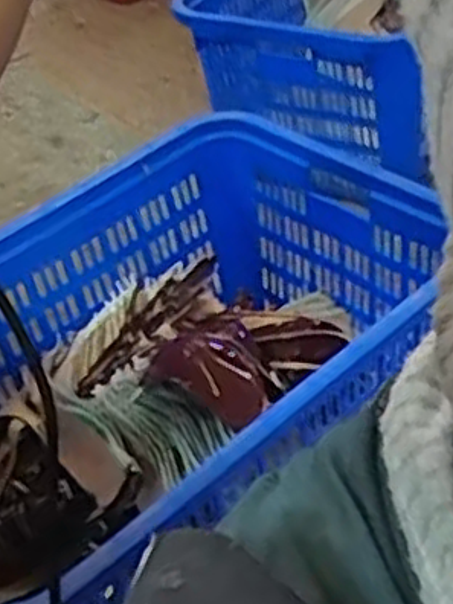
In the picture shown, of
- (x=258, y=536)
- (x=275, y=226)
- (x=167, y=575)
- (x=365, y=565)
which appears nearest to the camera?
(x=167, y=575)

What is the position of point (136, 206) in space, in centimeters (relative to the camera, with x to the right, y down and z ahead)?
(-11.3, -11.9, 116.5)

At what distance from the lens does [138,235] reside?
1.186 metres

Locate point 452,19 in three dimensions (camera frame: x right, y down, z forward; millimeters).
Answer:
(48, -60, 197)

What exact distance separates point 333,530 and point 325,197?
785 millimetres

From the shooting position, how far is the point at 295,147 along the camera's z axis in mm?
1184

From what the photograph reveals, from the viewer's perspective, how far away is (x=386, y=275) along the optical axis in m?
1.121

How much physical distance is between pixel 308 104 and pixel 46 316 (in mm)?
585

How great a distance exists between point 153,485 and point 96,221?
36.5cm

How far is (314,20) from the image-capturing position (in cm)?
168.8

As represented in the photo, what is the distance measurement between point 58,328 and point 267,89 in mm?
581

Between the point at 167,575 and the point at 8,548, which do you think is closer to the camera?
the point at 167,575

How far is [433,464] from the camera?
349 mm

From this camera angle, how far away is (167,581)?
0.260 metres

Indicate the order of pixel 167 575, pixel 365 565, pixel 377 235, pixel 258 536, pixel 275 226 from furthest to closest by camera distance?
pixel 275 226, pixel 377 235, pixel 258 536, pixel 365 565, pixel 167 575

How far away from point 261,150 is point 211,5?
1.319 ft

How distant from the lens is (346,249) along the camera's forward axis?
115.0 cm

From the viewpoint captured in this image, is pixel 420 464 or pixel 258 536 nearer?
pixel 420 464

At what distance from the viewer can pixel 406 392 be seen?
1.300 ft

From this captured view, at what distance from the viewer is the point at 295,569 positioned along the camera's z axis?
400mm

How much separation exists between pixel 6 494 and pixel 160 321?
238 millimetres

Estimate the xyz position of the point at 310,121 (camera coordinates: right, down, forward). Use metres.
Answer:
(0.134, -0.288, 1.479)
